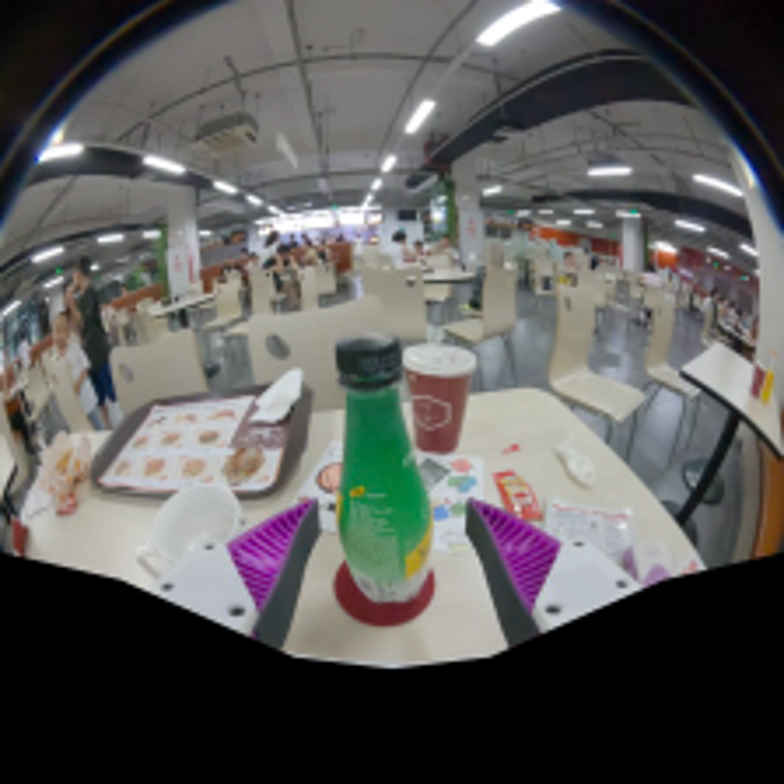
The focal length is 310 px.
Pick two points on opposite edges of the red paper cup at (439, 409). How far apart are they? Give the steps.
True size ≈ 14.0 cm
Opposite edges: (439, 344), (439, 453)
Size in pixels = 453 − 344 = 109 px
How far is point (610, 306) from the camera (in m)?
2.94
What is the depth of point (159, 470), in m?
0.35
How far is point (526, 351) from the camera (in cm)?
273.1
